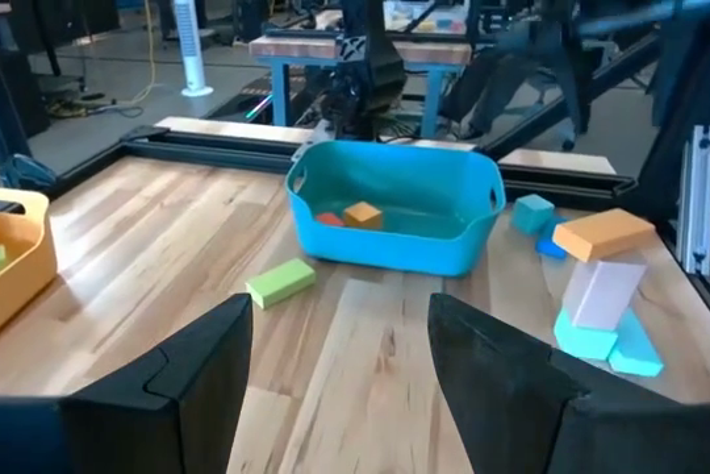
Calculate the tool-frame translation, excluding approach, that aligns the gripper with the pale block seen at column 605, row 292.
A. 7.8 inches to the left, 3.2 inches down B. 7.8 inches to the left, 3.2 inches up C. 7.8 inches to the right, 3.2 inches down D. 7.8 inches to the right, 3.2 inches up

C

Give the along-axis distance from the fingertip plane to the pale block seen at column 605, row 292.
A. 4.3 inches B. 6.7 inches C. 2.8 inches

B

